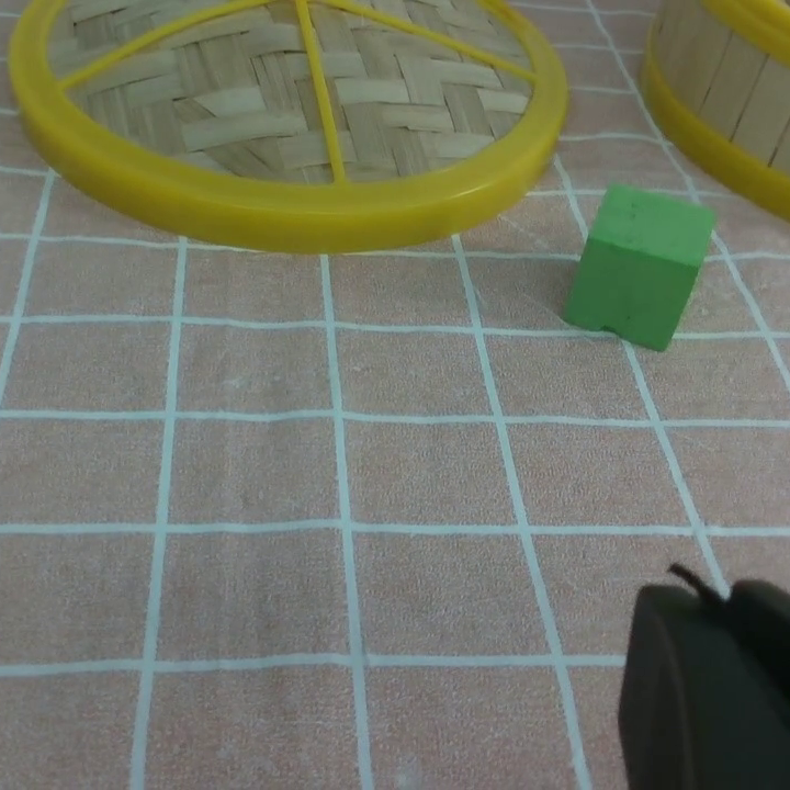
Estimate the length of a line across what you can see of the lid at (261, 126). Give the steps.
True size ≈ 19.9 cm
Opposite edges: (25, 126), (561, 126)
Size in pixels = 561 - 25 = 536 px
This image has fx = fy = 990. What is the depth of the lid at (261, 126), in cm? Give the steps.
Depth = focal length · true size / size in pixels = 990 · 19.9 / 536 = 36.8 cm
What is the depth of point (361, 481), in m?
0.271
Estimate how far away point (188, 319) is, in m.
0.309
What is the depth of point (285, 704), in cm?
22.4
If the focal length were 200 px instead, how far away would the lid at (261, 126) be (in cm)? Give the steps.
Depth = focal length · true size / size in pixels = 200 · 19.9 / 536 = 7.4 cm
